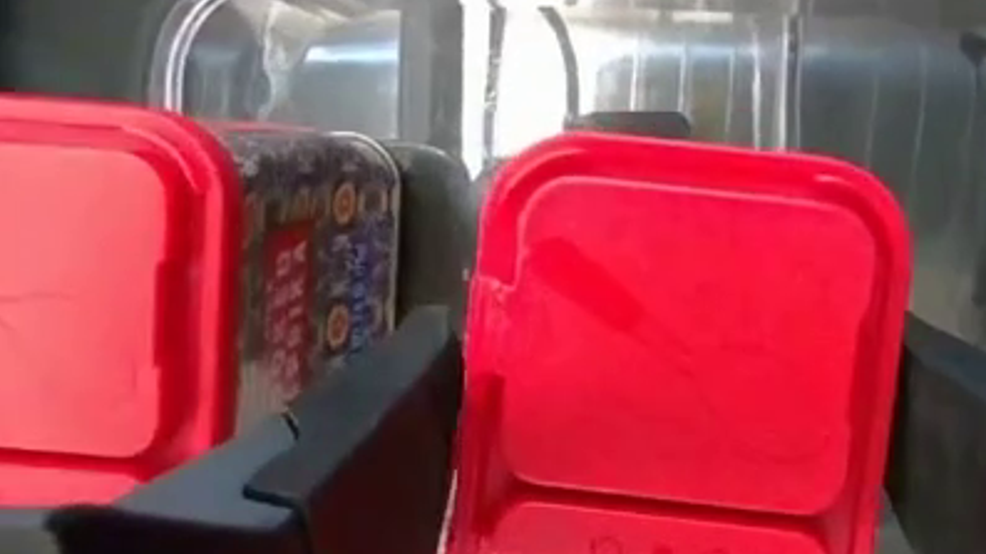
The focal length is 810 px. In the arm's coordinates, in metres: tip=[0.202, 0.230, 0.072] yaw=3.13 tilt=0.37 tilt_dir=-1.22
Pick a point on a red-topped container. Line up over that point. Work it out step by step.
Red-topped container: pixel (681, 386)
Where the gripper would land: (657, 349)
Offset right in the picture ≈ 0.004 m
Offset up in the picture ≈ 0.000 m
Picture right, in the arm's axes = (cos(yaw), sin(yaw)) = (cos(3.13), sin(3.13)) = (-1.000, 0.012)
Picture up, in the arm's axes = (-sin(yaw), cos(yaw)) = (-0.012, -1.000)
Move = offset right × picture right + offset up × picture up = 0.004 × (-1.000, 0.012) + 0.000 × (-0.012, -1.000) = (-0.004, 0.000) m
Target = tip + move = (0.202, 0.230) + (-0.004, 0.000) = (0.198, 0.230) m
Length of the move = √((-0.004)² + 0.000²) = 0.004 m
Lined up before the move (within 0.02 m)? 0.004 < 0.02, so yes
